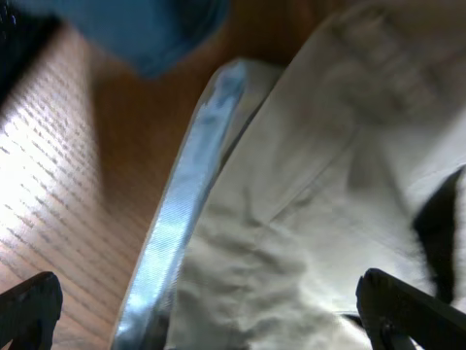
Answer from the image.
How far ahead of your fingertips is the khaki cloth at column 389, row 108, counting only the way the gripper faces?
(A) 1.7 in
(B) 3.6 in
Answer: (B) 3.6 in
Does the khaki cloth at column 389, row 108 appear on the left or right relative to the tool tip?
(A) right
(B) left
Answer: (A) right
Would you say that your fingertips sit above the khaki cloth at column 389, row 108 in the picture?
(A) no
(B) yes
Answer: (A) no
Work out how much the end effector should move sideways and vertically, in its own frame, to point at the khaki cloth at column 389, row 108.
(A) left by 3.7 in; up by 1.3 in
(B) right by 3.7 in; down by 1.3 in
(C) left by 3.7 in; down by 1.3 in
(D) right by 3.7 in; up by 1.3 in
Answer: (D) right by 3.7 in; up by 1.3 in
